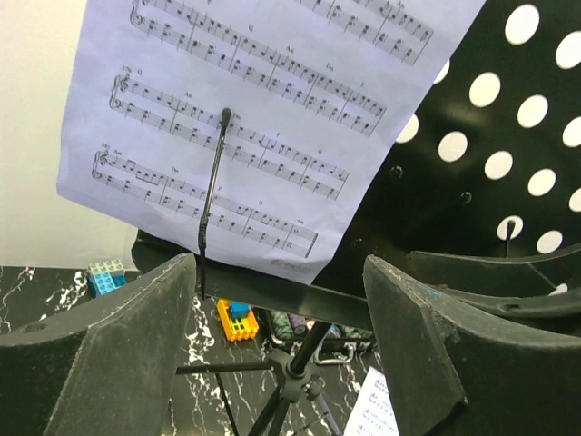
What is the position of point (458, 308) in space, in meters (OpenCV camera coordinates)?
(0.045, 0.022, 0.090)

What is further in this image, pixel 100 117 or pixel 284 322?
pixel 284 322

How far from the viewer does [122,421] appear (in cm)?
8.3

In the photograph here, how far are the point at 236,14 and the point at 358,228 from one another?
0.573 ft

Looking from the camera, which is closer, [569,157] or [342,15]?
[342,15]

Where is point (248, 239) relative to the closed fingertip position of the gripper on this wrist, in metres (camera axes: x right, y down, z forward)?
(-0.026, -0.004, 0.129)

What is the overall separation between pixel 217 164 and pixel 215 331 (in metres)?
0.61

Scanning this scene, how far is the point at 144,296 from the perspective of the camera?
0.10m

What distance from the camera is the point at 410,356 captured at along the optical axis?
3.82 inches

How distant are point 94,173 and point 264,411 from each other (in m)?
0.35

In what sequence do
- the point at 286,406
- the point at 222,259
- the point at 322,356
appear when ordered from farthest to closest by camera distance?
the point at 322,356 → the point at 286,406 → the point at 222,259

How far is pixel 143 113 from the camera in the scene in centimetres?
23.5

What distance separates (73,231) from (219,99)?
0.64 meters

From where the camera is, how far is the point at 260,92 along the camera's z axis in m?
0.23

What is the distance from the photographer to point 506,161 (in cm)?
27.1

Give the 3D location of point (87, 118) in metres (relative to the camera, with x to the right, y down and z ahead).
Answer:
(-0.128, -0.067, 0.231)

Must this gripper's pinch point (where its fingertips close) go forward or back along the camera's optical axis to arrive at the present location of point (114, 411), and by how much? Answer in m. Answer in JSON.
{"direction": "back", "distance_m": 0.070}

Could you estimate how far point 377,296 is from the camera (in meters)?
0.13

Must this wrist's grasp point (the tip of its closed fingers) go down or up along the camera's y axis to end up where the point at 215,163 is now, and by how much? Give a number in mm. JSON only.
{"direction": "up", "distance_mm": 58}

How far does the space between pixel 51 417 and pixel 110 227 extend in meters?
0.77

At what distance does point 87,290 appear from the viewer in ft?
2.44

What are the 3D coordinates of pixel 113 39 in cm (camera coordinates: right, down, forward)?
(-10.3, -11.0, 21.4)

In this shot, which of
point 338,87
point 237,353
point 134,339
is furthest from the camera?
point 237,353

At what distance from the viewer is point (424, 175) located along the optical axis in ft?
0.90

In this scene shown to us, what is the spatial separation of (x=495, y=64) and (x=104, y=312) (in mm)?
275

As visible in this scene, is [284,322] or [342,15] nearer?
[342,15]

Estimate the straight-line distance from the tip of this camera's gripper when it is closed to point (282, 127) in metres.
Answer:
0.13
